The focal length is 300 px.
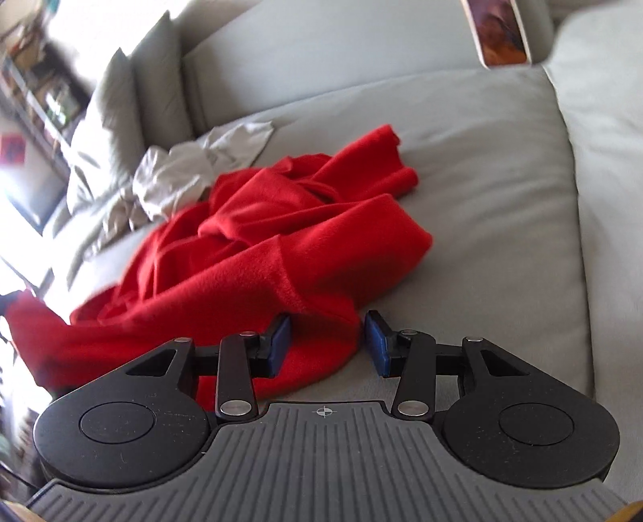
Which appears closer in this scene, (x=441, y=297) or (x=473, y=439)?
(x=473, y=439)

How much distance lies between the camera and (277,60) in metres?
0.560

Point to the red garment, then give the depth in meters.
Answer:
(257, 257), 0.136 meters

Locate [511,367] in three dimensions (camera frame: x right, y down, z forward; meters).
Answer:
(0.053, 0.033, 0.071)

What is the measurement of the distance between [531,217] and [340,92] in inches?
17.19

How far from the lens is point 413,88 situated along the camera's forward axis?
39.6 centimetres

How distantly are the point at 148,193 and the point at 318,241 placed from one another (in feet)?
1.244

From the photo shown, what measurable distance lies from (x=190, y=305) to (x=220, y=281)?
0.024m

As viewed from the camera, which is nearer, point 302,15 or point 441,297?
point 441,297

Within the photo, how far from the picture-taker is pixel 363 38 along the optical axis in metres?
0.443

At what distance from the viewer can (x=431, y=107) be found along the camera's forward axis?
340 millimetres

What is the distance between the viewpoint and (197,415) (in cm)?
5.3

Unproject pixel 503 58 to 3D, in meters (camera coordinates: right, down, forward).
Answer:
(0.263, -0.296, 0.324)

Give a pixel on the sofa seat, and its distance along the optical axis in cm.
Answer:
[502, 192], 21.3 cm

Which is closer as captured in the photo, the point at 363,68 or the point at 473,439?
the point at 473,439

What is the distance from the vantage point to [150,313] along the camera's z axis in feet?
0.477

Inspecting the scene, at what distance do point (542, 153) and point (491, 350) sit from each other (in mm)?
248

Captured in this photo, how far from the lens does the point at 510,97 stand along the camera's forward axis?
295 mm

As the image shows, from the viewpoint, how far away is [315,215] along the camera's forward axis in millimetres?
165
